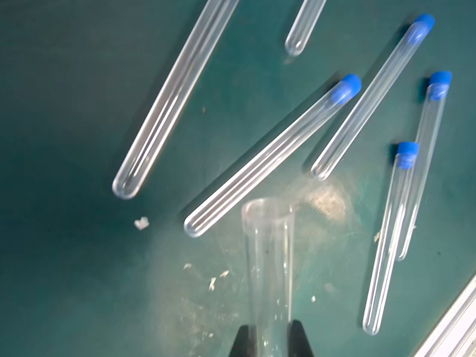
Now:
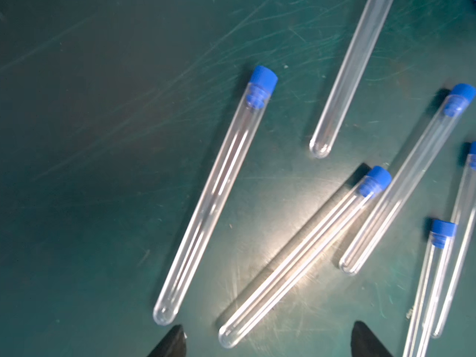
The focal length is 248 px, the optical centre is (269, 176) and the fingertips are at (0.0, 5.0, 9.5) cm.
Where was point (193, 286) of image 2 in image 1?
[158, 165]
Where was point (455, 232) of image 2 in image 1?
[417, 157]
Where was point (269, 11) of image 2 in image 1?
out of view
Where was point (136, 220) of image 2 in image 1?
[104, 79]
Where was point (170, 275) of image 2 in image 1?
[134, 146]
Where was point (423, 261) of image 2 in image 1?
[389, 184]
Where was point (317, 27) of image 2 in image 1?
out of view
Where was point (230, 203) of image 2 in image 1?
[204, 83]
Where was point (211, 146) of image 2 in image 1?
[188, 21]
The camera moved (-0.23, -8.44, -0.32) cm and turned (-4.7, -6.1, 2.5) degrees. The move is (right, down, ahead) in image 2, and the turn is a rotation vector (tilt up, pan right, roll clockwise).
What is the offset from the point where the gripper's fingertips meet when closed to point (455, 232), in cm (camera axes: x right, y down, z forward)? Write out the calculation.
Same point in image 1: (417, 157)
Lens distortion: small
With the camera's turn undone = (417, 157) rotated by (4.7, 6.1, -2.5) degrees = (456, 127)
Parallax in y = 127 - 232 = -105 px
Pixels from centre = 127 - 176 = -49 px
Depth = (focal length * move down - pixels from centre * move ahead) / parallax = (248 * (-8.44) - (-49) * (-0.32)) / (-105) = (-2093.12 - 15.68) / (-105) = -2108.8 / (-105) = 20.1 cm
Right of the camera ~ 15.1 cm
Down from the camera ~ 4.2 cm
Offset = (right, down, depth) - fingertips = (15.1, 4.2, 20.1) - (0.0, 5.0, 9.5) = (15.1, -0.8, 10.6) cm
If I closed now, would that point be between the fingertips? no
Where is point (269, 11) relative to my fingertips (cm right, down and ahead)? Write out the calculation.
Same point in image 1: out of view, so can't triangulate
Estimated depth ~ 15.3 cm
Right of the camera ~ 0.0 cm
Down from the camera ~ -9.6 cm
Offset = (right, down, depth) - fingertips = (0.0, -9.6, 15.3) - (0.0, 5.0, 9.5) = (0.0, -14.6, 5.8) cm
If I closed now, would that point be between the fingertips? no
